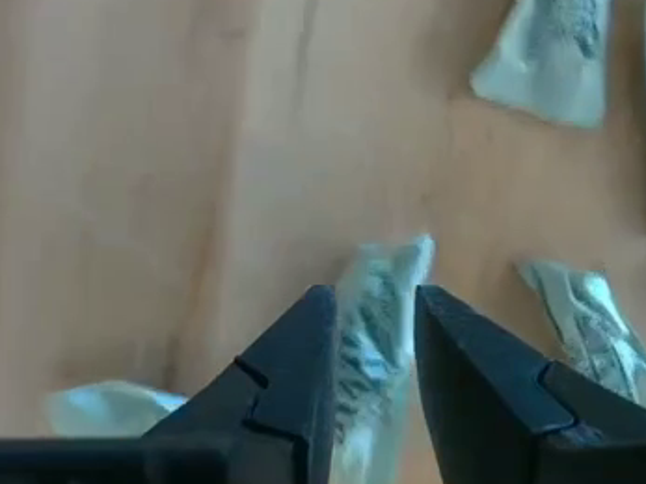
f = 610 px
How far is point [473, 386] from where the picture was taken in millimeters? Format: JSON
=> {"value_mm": 79}
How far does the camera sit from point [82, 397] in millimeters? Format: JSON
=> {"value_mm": 121}
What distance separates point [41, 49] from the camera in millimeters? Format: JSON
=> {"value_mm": 120}
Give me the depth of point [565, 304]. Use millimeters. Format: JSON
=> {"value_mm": 129}
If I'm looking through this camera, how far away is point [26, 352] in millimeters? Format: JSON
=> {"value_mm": 124}
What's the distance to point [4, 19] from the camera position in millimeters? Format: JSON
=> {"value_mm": 119}
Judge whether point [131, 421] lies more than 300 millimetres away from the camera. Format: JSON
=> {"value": false}
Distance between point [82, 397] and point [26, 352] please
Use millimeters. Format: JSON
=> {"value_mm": 15}
